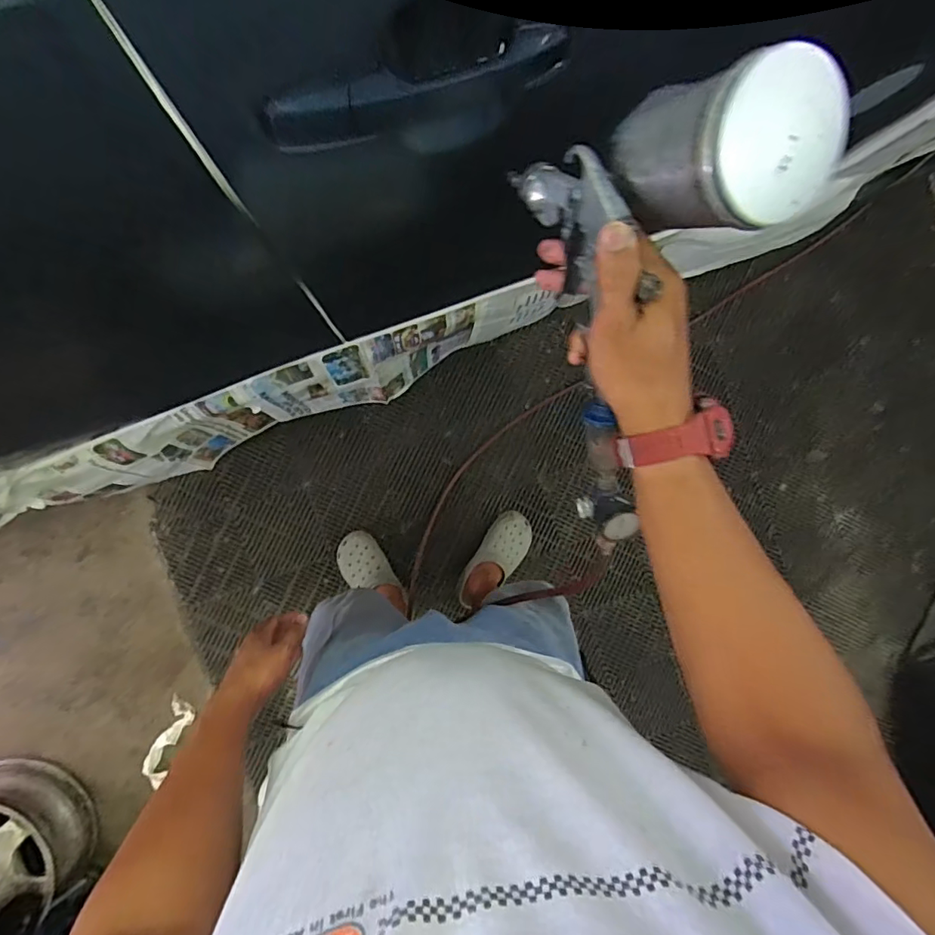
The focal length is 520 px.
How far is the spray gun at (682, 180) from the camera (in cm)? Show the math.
Edges: (830, 53), (577, 513)
Actual size ≈ 39.2 cm
Size in pixels = √((830 − 577)² + (513 − 53)²) = 525 px
Depth = focal length × actual size ÷ size in pixels = 520 × 39.2 ÷ 525 = 38.8 cm
